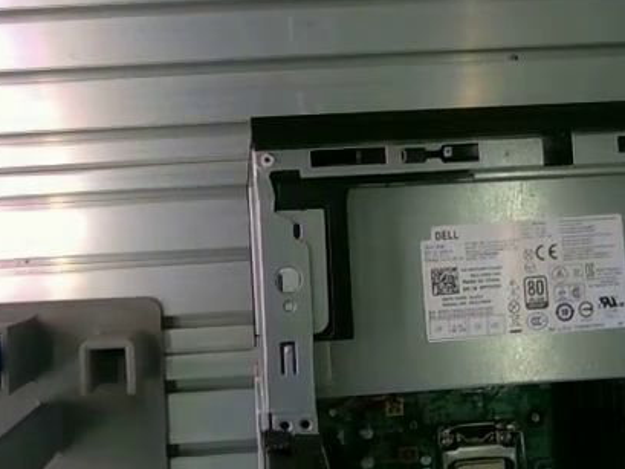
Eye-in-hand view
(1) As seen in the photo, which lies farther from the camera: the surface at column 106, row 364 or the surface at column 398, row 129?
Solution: That would be the surface at column 106, row 364.
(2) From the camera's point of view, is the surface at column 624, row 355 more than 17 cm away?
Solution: yes
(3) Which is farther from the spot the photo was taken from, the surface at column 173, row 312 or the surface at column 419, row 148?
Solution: The surface at column 173, row 312 lies farther out.
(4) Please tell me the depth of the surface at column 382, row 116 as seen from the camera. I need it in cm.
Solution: 21.5 cm, roughly.
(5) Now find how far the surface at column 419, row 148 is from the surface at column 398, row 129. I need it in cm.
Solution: Around 1.0 cm.
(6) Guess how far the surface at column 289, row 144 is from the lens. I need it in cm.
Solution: Around 21.0 cm.
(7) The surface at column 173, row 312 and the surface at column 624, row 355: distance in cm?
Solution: About 24.4 cm.
